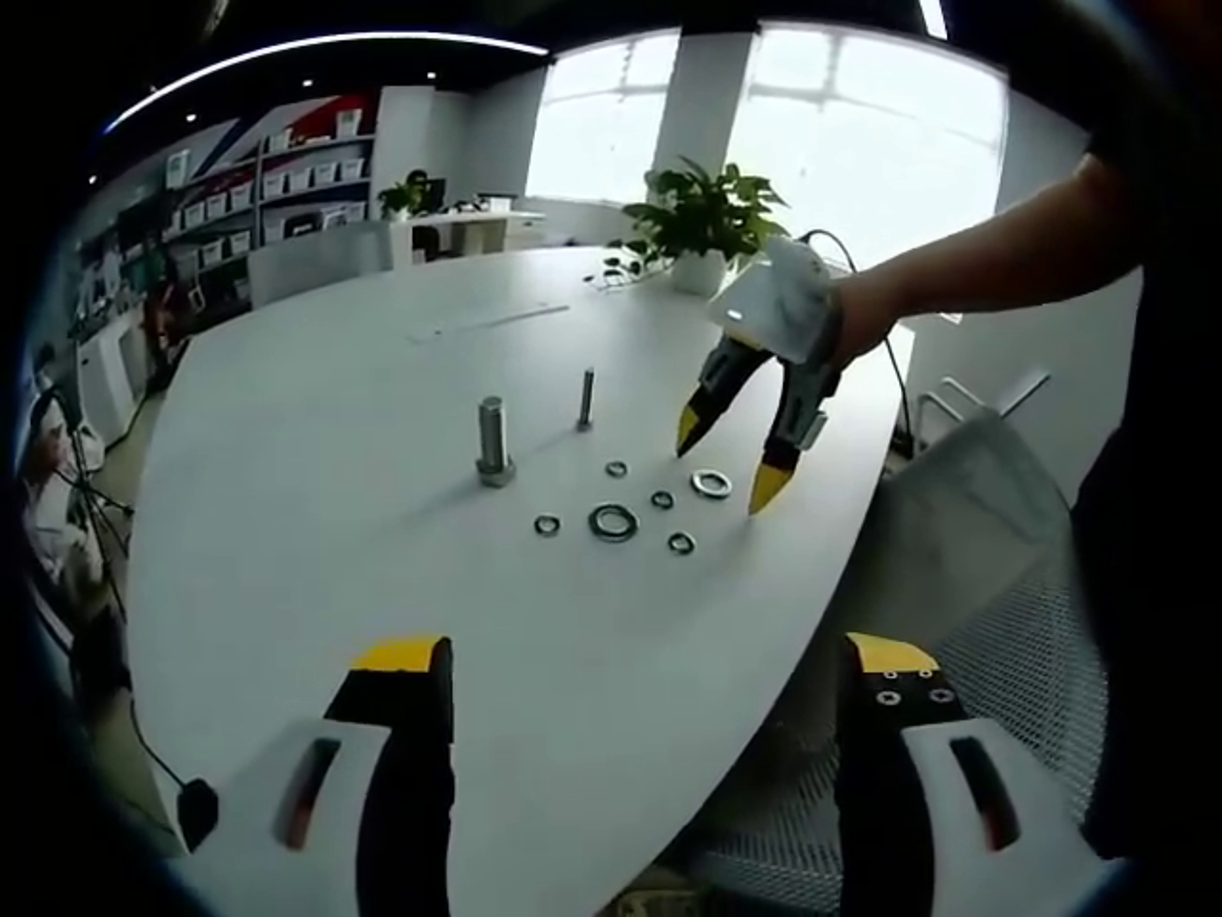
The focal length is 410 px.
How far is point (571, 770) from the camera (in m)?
0.152
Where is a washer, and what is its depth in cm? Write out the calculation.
Position in the image: (608, 511)
Edges: (589, 522), (638, 522)
Size in pixels = 638 - 589 = 49 px
Physical size ≈ 3.6 cm
Depth = focal length * physical size / size in pixels = 410 * 3.6 / 49 = 30.1 cm
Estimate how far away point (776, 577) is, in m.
0.269
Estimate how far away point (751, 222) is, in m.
0.833
